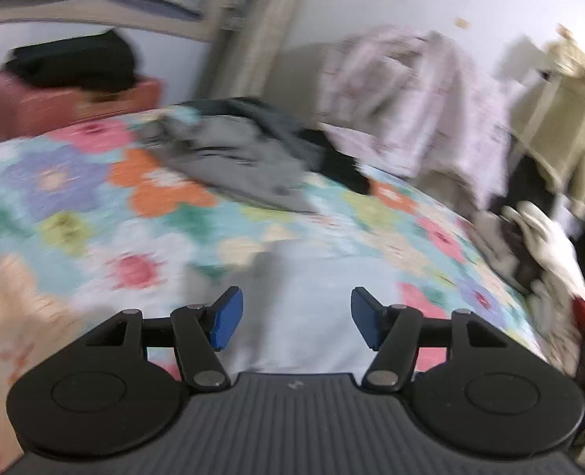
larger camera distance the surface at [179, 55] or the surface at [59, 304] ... the surface at [179, 55]
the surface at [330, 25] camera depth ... 124 cm
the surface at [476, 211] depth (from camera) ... 107 cm
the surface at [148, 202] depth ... 33 cm
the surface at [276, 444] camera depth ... 4 cm
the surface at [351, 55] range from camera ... 101 cm
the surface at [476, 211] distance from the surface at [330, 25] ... 116 cm
